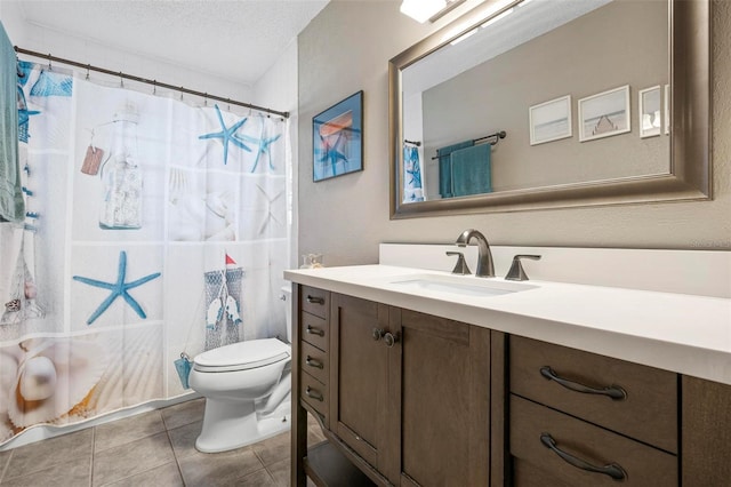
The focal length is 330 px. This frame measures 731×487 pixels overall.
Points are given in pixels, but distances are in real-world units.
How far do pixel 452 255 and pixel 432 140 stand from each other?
510mm

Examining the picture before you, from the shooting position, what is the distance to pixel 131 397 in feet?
6.44

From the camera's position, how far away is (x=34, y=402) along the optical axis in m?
1.70

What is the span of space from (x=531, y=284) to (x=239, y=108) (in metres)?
2.52

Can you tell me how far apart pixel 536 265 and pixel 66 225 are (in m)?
2.24

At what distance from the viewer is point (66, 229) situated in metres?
1.75

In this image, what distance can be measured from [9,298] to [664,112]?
266cm

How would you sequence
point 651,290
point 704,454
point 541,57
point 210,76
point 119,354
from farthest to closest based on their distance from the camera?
1. point 210,76
2. point 119,354
3. point 541,57
4. point 651,290
5. point 704,454

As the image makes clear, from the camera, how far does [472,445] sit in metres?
0.69

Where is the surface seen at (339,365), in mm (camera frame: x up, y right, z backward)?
(-397, -84, -1082)

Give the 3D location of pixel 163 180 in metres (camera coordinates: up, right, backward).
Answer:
(0.39, -1.23, -2.03)

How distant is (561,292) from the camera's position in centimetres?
83

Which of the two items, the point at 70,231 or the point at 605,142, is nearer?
the point at 605,142

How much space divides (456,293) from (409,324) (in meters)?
0.34

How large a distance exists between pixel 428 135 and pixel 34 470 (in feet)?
7.57

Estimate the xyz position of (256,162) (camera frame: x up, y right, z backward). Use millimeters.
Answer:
(572, -775, -2355)

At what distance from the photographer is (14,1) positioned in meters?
1.83

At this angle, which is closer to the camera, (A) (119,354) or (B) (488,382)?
(B) (488,382)

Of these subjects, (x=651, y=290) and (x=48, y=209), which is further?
(x=48, y=209)

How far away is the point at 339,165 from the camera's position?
75.1 inches

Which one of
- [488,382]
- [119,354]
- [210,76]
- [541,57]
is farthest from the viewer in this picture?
[210,76]

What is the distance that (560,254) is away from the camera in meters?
0.99

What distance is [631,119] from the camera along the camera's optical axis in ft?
2.89
